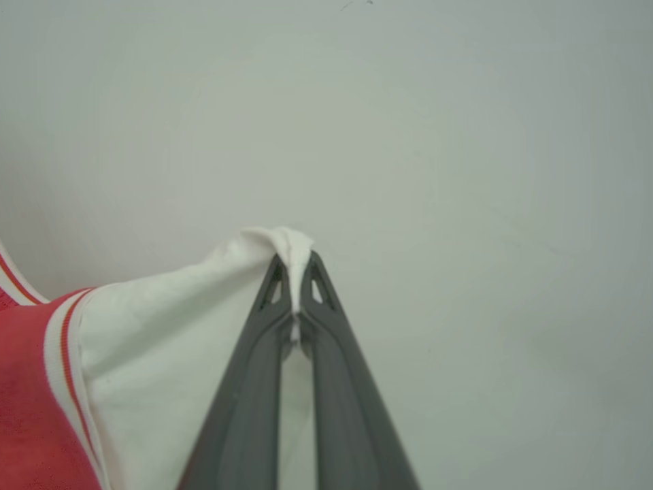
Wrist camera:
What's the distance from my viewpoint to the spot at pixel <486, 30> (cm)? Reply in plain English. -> The estimated depth of the spot at pixel <486, 30> from the camera is 26.5 centimeters.
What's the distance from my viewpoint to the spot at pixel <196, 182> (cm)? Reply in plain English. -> The estimated depth of the spot at pixel <196, 182> from the camera is 28.4 centimeters.
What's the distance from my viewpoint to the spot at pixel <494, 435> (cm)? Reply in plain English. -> The estimated depth of the spot at pixel <494, 435> from the camera is 32.9 centimeters.
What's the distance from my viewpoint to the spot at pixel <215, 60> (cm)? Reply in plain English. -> The estimated depth of the spot at pixel <215, 60> from the camera is 26.3 centimeters.
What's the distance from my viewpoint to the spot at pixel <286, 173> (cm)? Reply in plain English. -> The estimated depth of the spot at pixel <286, 173> from the camera is 28.5 centimeters.
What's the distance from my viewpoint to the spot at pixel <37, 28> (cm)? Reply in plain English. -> The estimated depth of the spot at pixel <37, 28> from the camera is 24.8 centimeters.
